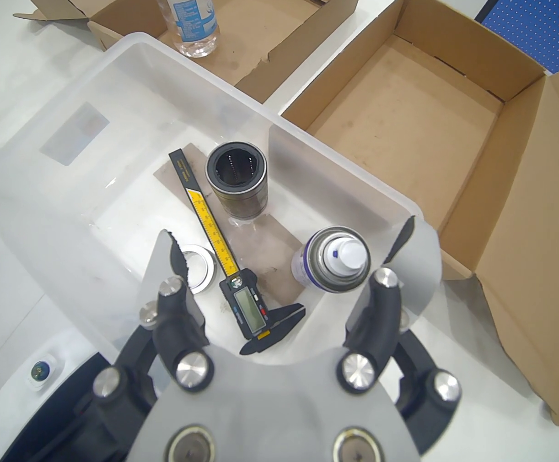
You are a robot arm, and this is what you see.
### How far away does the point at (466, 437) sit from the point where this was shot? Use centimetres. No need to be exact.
20 cm

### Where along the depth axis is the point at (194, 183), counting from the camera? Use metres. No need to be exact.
0.24 m

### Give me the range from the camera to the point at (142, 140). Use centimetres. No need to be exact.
26 cm

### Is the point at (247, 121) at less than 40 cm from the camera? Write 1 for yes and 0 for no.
1

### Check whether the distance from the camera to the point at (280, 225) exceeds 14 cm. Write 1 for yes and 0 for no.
1

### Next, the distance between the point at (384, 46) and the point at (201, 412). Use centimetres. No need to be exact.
45 cm

